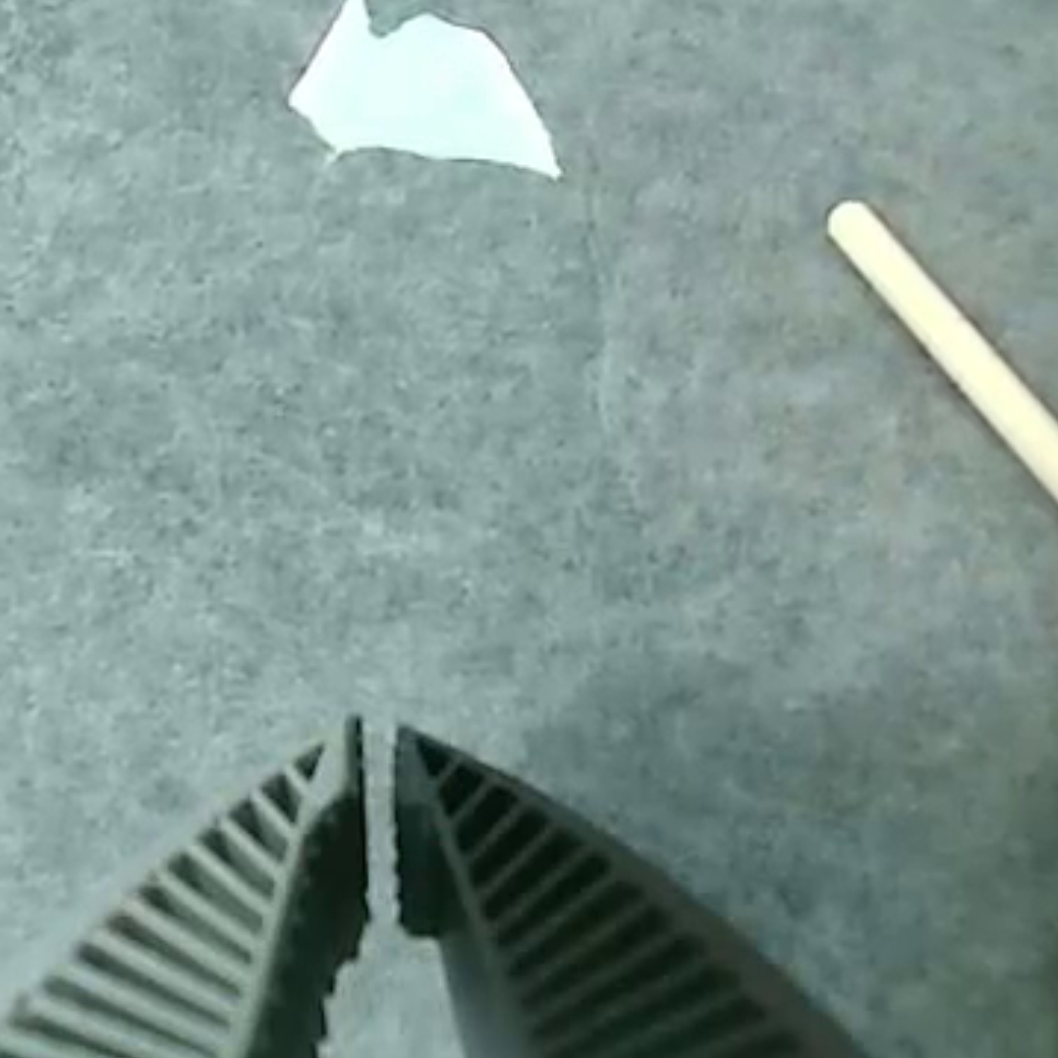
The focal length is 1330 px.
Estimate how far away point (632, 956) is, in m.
0.095
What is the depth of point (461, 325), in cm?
17.5
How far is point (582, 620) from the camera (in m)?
0.162
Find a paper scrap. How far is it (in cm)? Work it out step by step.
Pixel: (431, 89)
Opposite edges: (308, 67), (525, 93)
Size in the image = sqrt((525 - 308)**2 + (93 - 67)**2) = 219 px
Actual size ~ 3.2 cm
Distance = focal length * actual size / size in the image = 1330 * 3.2 / 219 = 19.4 cm
